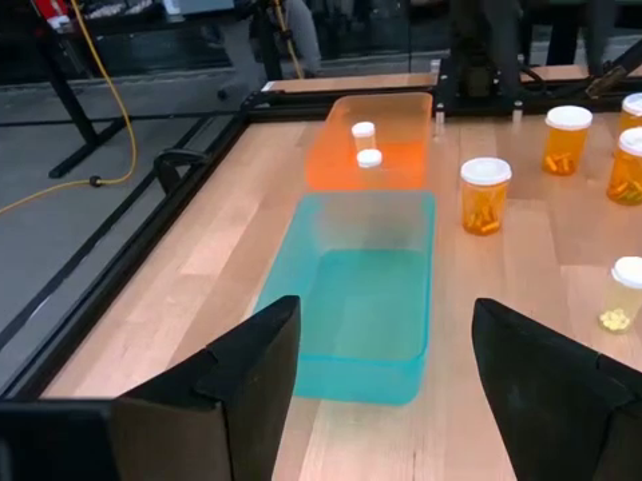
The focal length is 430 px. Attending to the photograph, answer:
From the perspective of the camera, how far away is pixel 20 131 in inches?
130.20

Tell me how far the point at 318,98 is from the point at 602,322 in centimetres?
54.3

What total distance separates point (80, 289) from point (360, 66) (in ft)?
7.582

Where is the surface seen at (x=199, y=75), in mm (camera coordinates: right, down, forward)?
(-972, -1335, 3577)

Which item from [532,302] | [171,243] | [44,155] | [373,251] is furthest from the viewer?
[44,155]

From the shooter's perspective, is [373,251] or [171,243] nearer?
[373,251]

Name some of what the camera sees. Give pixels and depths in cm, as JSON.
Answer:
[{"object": "orange bin", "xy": [403, 158], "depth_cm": 46.5}]

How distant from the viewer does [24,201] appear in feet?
8.144

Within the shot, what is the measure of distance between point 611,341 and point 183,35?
382.5cm

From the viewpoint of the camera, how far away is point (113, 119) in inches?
122.85

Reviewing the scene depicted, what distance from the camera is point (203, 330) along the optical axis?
0.402 meters

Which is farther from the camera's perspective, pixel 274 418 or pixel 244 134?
pixel 244 134

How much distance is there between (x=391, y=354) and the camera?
13.59 inches

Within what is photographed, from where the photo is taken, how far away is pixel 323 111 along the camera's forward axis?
68.9 centimetres

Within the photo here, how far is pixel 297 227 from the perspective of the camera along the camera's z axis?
40.4 centimetres

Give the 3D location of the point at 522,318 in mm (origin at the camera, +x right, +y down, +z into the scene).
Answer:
(42, 16, 88)

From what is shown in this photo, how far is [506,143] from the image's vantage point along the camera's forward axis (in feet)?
1.814

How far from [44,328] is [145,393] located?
1929mm
